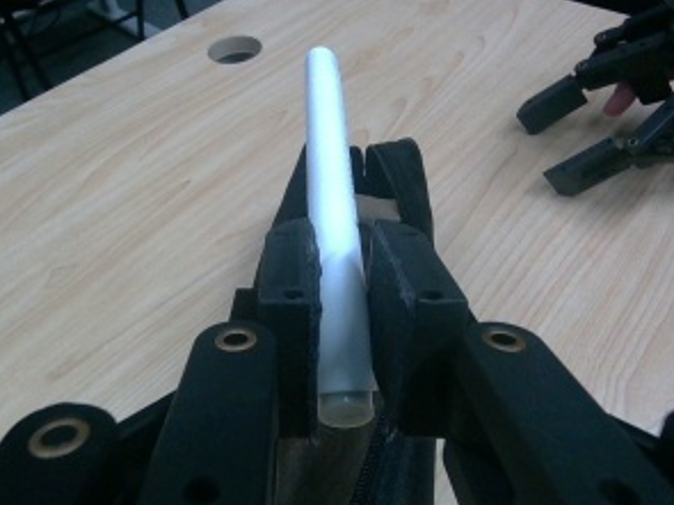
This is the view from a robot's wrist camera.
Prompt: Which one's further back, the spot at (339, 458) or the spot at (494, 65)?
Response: the spot at (494, 65)

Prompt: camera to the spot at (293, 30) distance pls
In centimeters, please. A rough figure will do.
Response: 46cm

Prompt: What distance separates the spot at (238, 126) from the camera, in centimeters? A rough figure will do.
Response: 37cm

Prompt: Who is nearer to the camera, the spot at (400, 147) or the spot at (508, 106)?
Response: the spot at (400, 147)

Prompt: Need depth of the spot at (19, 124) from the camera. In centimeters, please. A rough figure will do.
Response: 38cm

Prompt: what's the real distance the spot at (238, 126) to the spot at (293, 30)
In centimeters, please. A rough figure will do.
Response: 15cm

